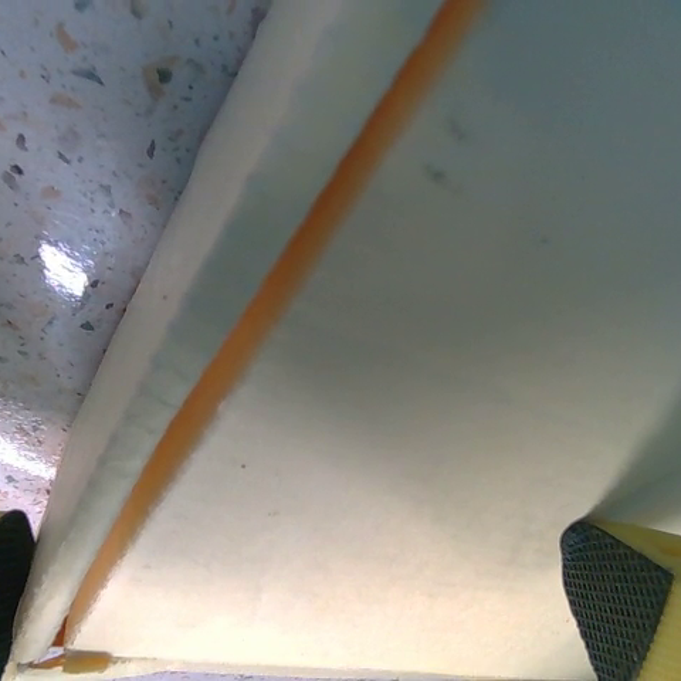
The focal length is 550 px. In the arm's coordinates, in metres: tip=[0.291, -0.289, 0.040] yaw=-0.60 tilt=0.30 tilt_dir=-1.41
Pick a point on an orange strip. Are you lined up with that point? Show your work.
Orange strip: at (447, 31)
Spot straight below the gripper: (298, 542)
Offset right in the picture ≈ 0.017 m
Offset up in the picture ≈ 0.074 m
Picture right, in the arm's axes = (cos(yaw), sin(yaw)) = (cos(-0.60), sin(-0.60)) = (0.825, -0.565)
Picture up, in the arm's axes = (-sin(yaw), cos(yaw)) = (0.565, 0.825)
Move = offset right × picture right + offset up × picture up = 0.017 × (0.825, -0.565) + 0.074 × (0.565, 0.825) = (0.056, 0.051) m
Target = tip + move = (0.291, -0.289) + (0.056, 0.051) = (0.347, -0.238) m
Length of the move = √(0.056² + 0.051²) = 0.076 m
Lined up (within 0.02 m)? 0.076 ≥ 0.02, so no
